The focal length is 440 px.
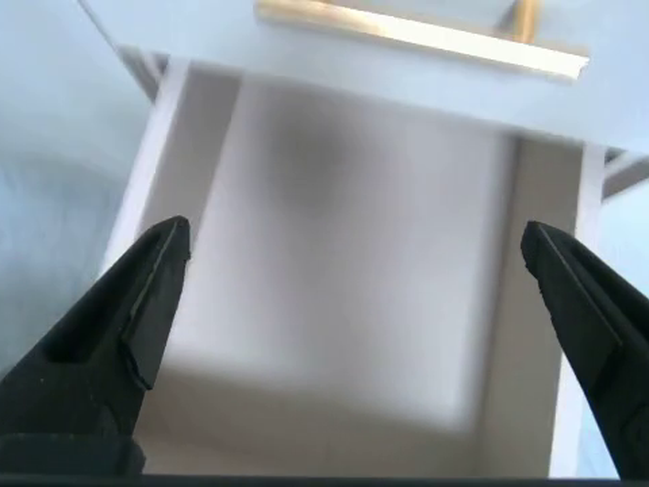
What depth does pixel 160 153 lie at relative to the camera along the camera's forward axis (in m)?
0.347

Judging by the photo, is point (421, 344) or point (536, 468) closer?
point (536, 468)

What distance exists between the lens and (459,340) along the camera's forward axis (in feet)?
1.526

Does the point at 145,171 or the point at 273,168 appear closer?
the point at 145,171

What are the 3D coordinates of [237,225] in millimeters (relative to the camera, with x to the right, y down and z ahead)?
(-97, -20, 483)

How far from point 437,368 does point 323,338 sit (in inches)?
4.88

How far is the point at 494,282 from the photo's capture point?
474mm

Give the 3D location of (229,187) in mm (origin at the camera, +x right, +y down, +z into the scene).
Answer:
(-106, -62, 482)

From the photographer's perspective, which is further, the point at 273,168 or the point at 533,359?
the point at 273,168

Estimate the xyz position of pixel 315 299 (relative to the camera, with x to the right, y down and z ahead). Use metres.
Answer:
(-0.010, 0.061, 0.477)

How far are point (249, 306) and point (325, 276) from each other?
0.088 m

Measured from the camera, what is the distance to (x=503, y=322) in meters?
0.434

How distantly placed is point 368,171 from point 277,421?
0.943 ft

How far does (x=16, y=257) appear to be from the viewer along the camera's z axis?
84.7cm

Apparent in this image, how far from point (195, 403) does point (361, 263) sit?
229mm

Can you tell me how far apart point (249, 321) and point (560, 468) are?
12.11 inches

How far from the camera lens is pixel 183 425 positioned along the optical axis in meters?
0.447

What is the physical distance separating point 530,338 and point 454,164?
210mm

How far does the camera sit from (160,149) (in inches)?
13.67

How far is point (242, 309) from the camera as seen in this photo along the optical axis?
47.1 cm

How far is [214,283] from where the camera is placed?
472 mm
